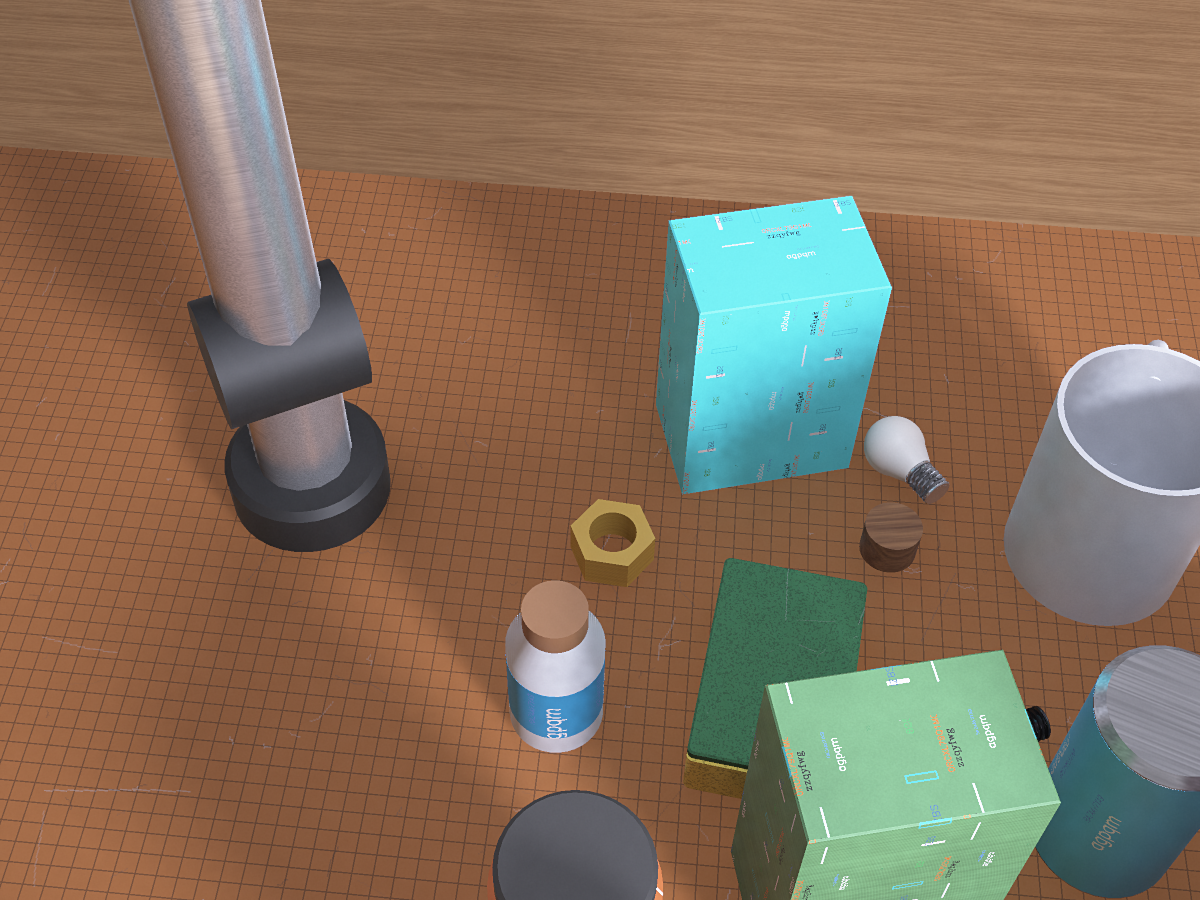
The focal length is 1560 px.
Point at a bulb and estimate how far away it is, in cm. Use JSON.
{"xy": [904, 456], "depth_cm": 83.1}
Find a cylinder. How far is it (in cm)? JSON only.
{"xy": [890, 537], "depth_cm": 80.5}
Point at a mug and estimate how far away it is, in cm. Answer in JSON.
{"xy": [1102, 518], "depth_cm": 73.5}
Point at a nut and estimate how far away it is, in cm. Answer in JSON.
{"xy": [614, 524], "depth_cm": 82.1}
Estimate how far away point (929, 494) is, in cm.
82.3
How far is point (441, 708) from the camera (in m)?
0.77
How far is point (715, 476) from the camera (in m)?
0.84
